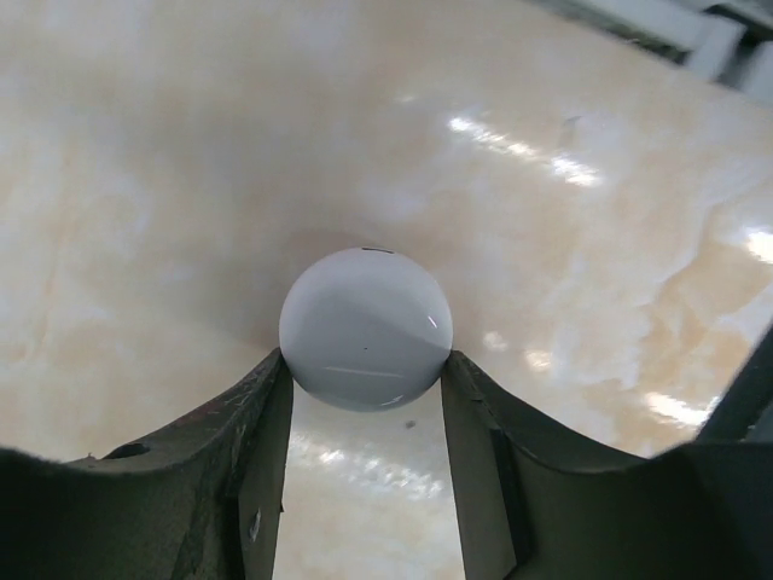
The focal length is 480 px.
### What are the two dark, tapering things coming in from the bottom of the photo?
They are the fingers of a gripper.

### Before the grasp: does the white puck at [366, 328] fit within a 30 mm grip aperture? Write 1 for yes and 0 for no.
0

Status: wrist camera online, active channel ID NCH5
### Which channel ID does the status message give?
NCH5

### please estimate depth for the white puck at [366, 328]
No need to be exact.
129 mm

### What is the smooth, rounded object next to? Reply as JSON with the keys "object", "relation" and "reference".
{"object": "smooth rounded object", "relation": "next to", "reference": "tips of the gripper fingers"}

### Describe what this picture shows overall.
Two dark gripper fingers reach in from the bottom of the view, with a smooth, rounded, pale grey object at their tips. Behind it is a glossy beige surface with a marbled pattern and bright reflections. Part of something pale shows in the top right corner, and something dark is at the right edge.

